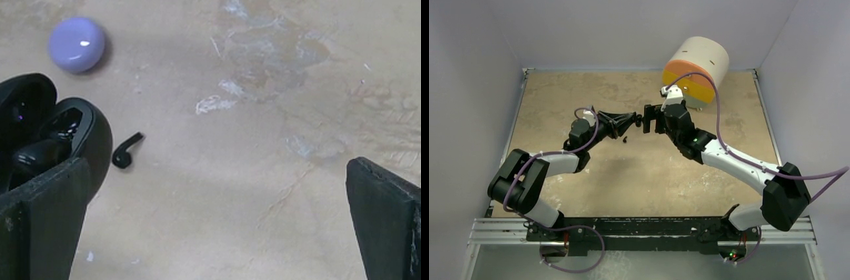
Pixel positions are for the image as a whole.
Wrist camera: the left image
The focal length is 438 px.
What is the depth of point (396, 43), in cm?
34.3
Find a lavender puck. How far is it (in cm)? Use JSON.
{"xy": [77, 43], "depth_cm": 36.6}
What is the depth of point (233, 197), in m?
0.332
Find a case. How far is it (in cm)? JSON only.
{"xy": [24, 136], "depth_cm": 15.2}
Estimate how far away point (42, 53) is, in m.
0.394
